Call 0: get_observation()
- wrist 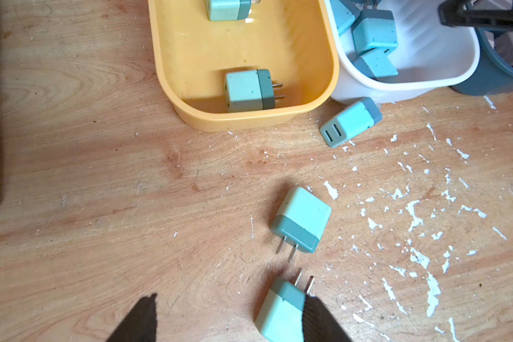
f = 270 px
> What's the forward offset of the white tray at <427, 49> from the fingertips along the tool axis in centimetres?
around 28.1 cm
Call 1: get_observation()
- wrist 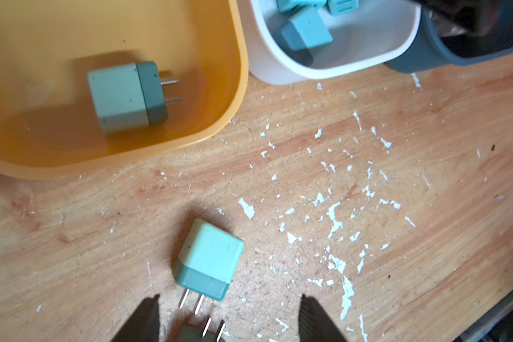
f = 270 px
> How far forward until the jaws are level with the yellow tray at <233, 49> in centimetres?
around 12.6 cm
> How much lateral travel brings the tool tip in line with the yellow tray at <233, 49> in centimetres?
0.5 cm to the right
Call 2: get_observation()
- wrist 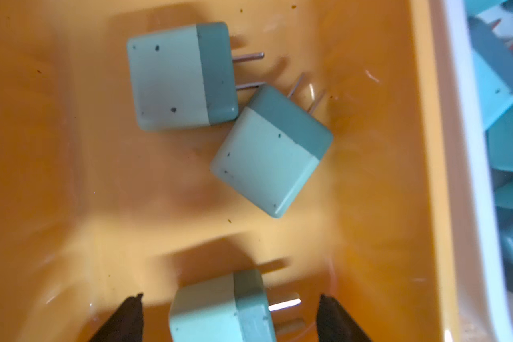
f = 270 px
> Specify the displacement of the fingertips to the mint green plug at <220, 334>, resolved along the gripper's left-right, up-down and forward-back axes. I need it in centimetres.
0.3 cm to the left / 3.3 cm down / 1.2 cm forward
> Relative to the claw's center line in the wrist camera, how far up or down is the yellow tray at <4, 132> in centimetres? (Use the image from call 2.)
4.7 cm up
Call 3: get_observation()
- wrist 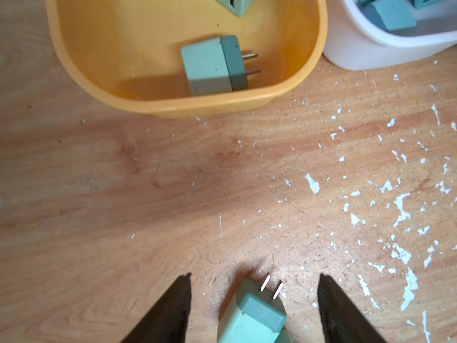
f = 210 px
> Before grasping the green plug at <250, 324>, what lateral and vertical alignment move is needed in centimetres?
0.1 cm to the left / 8.4 cm down
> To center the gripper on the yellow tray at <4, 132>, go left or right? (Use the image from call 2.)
left
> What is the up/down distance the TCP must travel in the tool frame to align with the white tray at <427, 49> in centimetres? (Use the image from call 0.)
5.0 cm up
